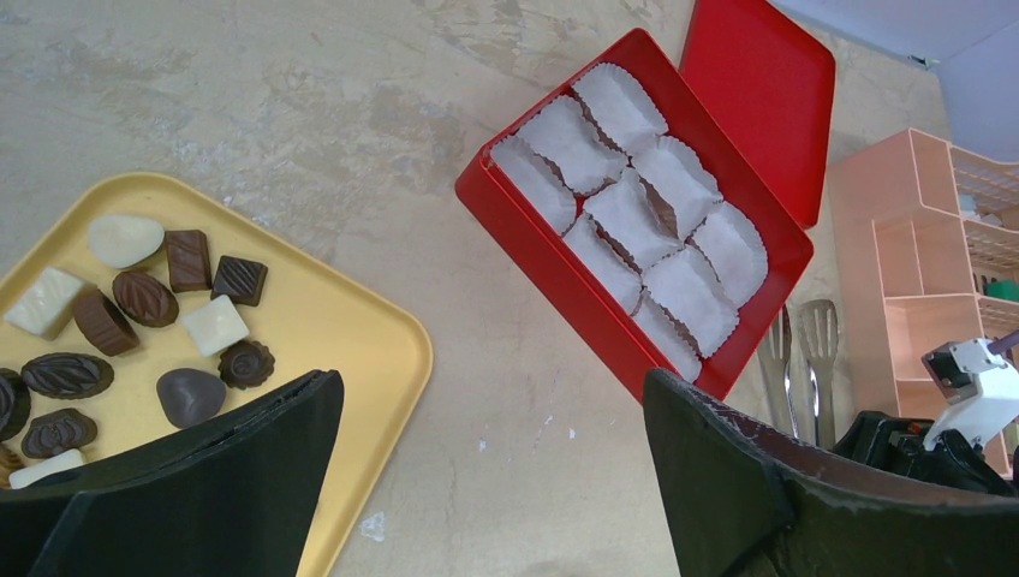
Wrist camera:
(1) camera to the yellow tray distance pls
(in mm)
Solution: Approximately 330 mm
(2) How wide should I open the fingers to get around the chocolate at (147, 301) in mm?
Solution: Approximately 24 mm
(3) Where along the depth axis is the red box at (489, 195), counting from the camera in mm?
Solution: Approximately 356 mm
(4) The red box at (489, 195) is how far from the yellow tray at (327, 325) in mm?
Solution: Approximately 137 mm
